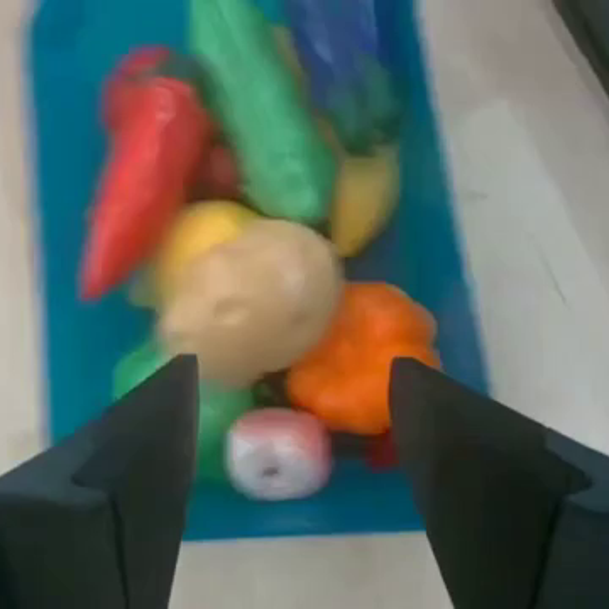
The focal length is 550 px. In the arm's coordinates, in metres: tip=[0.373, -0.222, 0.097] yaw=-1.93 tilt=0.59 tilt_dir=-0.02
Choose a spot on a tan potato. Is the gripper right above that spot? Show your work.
Tan potato: pixel (246, 313)
Spot straight below the gripper: (317, 400)
Error right in the picture ≈ -0.016 m
Error up in the picture ≈ 0.023 m
Picture right, in the arm's axes = (cos(yaw), sin(yaw)) = (cos(-1.93), sin(-1.93)) = (-0.352, -0.936)
Picture up, in the arm's axes = (-sin(yaw), cos(yaw)) = (0.936, -0.352)
Move = error right * picture right + error up * picture up = -0.016 * (-0.352, -0.936) + 0.023 * (0.936, -0.352) = (0.027, 0.007) m
Goal = tip + move = (0.373, -0.222) + (0.027, 0.007) = (0.400, -0.215) m
Distance to move = sqrt(0.027^2 + 0.007^2) = 0.028 m
Lined up (within 0.02 m)? 0.028 >= 0.02, so no
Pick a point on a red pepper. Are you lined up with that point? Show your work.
Red pepper: pixel (139, 161)
Spot straight below the gripper: (317, 400)
Error right in the picture ≈ -0.051 m
Error up in the picture ≈ 0.073 m
Picture right, in the arm's axes = (cos(yaw), sin(yaw)) = (cos(-1.93), sin(-1.93)) = (-0.352, -0.936)
Picture up, in the arm's axes = (-sin(yaw), cos(yaw)) = (0.936, -0.352)
Move = error right * picture right + error up * picture up = -0.051 * (-0.352, -0.936) + 0.073 * (0.936, -0.352) = (0.086, 0.022) m
Goal = tip + move = (0.373, -0.222) + (0.086, 0.022) = (0.459, -0.200) m
Distance to move = sqrt(0.086^2 + 0.022^2) = 0.089 m
Lined up (within 0.02 m)? 0.089 >= 0.02, so no
